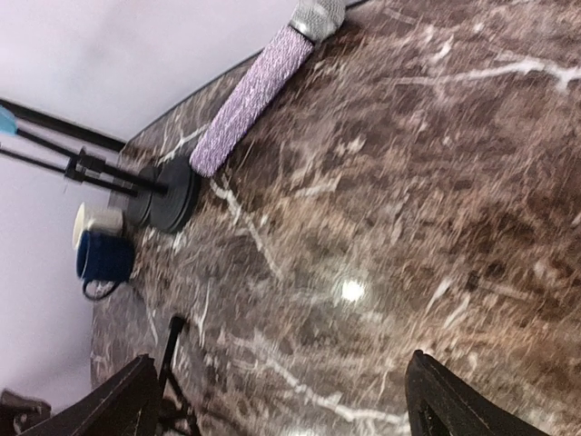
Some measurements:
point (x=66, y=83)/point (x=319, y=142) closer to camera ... point (x=319, y=142)
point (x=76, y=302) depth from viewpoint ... 629mm
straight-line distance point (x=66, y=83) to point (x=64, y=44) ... 128mm
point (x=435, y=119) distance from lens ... 195mm
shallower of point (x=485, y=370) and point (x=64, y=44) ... point (x=485, y=370)
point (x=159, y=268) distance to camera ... 413mm
